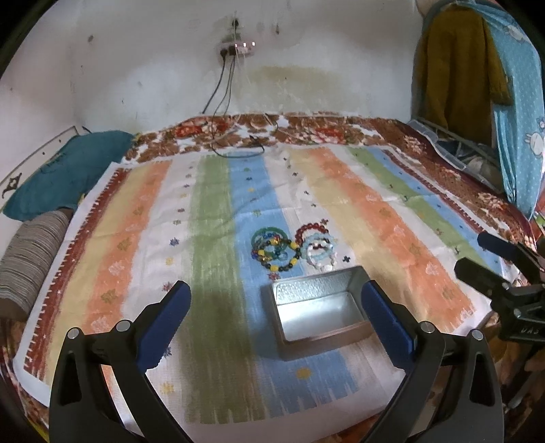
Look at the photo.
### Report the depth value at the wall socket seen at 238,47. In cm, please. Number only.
68.6

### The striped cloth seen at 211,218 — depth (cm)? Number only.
46.8

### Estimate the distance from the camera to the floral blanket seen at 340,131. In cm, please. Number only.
94.7

